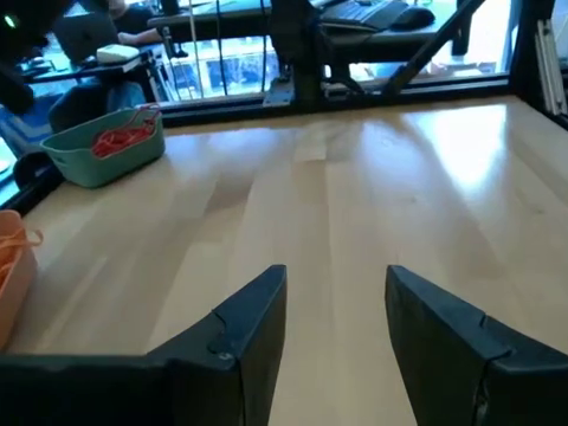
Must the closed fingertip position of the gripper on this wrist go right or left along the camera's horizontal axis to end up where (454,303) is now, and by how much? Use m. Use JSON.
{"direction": "right", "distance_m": 0.021}

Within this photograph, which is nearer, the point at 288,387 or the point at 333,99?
the point at 288,387

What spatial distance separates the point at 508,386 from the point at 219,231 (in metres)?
0.358

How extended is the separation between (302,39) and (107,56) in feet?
5.028

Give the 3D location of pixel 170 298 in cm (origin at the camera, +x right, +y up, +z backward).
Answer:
(-9.4, -7.1, -32.2)

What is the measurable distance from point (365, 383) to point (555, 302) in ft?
0.501

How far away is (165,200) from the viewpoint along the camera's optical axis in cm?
46.6

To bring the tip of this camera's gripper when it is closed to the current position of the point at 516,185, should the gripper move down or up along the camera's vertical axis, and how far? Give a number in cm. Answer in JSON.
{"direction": "up", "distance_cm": 5.0}

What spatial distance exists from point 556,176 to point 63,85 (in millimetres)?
2786

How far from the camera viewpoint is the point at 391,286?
0.099 metres

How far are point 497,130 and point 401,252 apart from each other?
11.80 inches

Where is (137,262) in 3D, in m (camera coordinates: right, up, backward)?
(-0.139, -0.047, -0.372)

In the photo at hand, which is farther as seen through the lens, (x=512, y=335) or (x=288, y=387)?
(x=288, y=387)

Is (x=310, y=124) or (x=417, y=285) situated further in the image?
(x=310, y=124)

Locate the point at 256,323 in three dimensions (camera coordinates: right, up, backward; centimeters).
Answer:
(-0.5, -2.0, -7.0)

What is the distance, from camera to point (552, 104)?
532 millimetres

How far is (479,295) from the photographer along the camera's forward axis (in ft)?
0.910

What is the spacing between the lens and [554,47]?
54.4 centimetres

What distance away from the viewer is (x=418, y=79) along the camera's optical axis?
676 mm

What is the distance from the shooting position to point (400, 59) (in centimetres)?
83.6

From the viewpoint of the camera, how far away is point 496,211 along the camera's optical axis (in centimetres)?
36.1

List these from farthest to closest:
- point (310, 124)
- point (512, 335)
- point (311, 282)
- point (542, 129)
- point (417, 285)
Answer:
point (310, 124), point (542, 129), point (311, 282), point (417, 285), point (512, 335)

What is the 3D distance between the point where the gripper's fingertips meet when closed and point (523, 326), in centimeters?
21.2

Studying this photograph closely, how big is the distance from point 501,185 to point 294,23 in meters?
0.386

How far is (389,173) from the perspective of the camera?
1.475 ft

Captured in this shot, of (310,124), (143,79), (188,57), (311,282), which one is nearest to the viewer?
(311,282)

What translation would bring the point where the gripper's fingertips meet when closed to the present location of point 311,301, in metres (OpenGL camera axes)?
(0.007, -0.048, -0.188)
